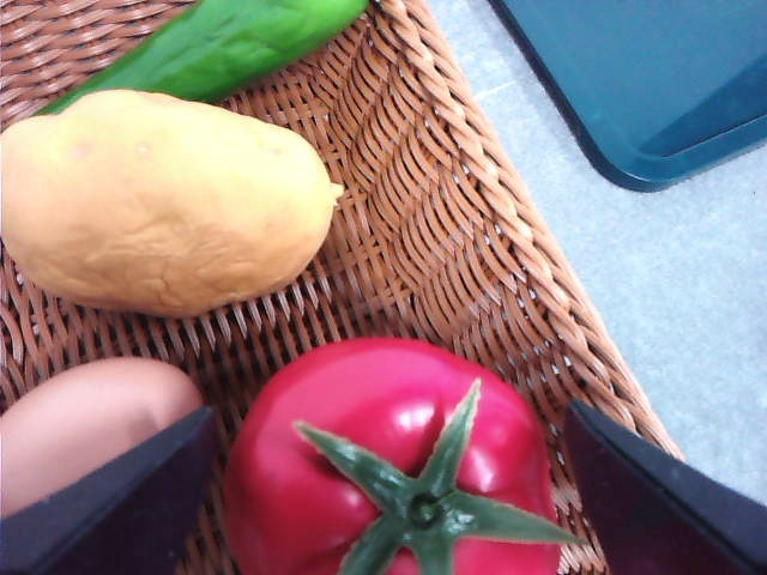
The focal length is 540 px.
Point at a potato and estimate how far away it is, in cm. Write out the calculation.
Position in the image: (162, 204)
Endpoints: (151, 314), (180, 99)
Size in pixels = sqrt((180 - 151)^2 + (314 - 99)^2) = 217 px
Actual size ≈ 6.2 cm
Depth = focal length * actual size / size in pixels = 540 * 6.2 / 217 = 15.4 cm
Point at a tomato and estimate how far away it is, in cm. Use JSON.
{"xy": [390, 460], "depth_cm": 11.4}
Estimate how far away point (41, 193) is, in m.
0.14
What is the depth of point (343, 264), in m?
0.20
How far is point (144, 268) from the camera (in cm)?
14.6
